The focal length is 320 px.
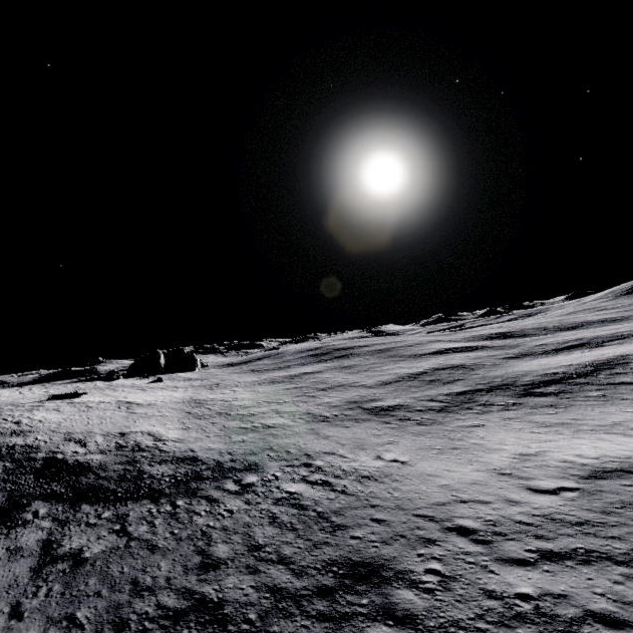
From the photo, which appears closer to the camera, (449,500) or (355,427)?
(449,500)

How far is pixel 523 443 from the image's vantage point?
19594 millimetres

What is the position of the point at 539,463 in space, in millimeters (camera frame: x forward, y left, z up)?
(16767, -11673, -7798)

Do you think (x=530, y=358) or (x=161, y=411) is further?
(x=530, y=358)

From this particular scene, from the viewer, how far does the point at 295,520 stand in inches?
608

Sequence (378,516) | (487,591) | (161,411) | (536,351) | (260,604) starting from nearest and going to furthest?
(487,591)
(260,604)
(378,516)
(161,411)
(536,351)

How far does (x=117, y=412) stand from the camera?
38.5 m

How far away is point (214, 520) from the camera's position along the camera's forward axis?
649 inches

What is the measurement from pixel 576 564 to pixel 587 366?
30091 millimetres

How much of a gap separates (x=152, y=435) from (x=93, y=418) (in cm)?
1006

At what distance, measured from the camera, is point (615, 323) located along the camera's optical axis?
260 feet

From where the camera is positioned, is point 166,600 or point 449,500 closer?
point 166,600

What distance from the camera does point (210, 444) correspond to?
90.6 ft

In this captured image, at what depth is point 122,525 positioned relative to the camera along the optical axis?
1723cm

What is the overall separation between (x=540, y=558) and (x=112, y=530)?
64.0ft

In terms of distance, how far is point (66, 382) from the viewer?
67.3 m

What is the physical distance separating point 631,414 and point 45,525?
36.1m

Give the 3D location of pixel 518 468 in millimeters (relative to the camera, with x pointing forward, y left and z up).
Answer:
(16612, -10471, -7987)

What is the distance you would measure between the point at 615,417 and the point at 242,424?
1172 inches

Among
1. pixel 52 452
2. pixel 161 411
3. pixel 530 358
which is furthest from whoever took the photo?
pixel 530 358

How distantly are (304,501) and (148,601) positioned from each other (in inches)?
298

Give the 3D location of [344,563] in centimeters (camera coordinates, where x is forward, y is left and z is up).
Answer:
(1208, -106, -938)

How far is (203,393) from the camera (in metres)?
54.4
